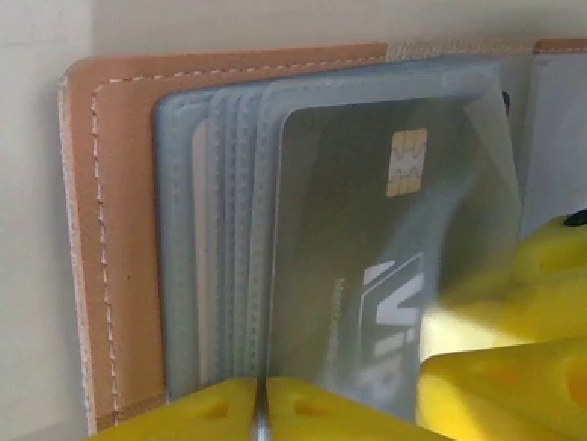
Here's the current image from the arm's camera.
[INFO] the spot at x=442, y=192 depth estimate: 0.11 metres
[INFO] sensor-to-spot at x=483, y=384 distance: 0.09 metres
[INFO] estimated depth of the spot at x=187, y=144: 0.08 metres
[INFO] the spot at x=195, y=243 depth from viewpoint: 0.08 metres
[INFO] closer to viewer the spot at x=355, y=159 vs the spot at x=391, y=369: the spot at x=355, y=159
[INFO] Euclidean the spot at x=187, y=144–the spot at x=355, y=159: 0.03 metres
